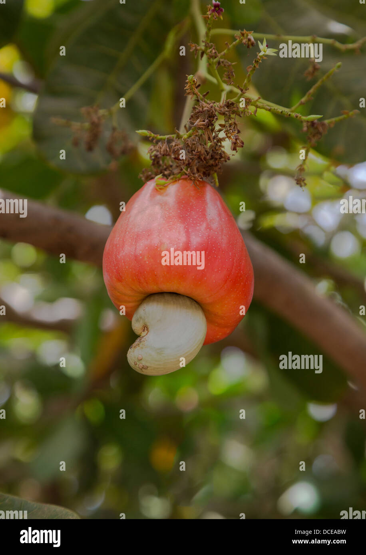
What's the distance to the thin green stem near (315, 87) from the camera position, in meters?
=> 0.347
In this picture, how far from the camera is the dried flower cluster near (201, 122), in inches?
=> 12.8
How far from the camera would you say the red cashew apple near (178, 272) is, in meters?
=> 0.315
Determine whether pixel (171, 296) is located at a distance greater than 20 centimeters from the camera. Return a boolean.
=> True
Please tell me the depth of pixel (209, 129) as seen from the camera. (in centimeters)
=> 32.7
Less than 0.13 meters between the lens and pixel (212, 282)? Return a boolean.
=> False
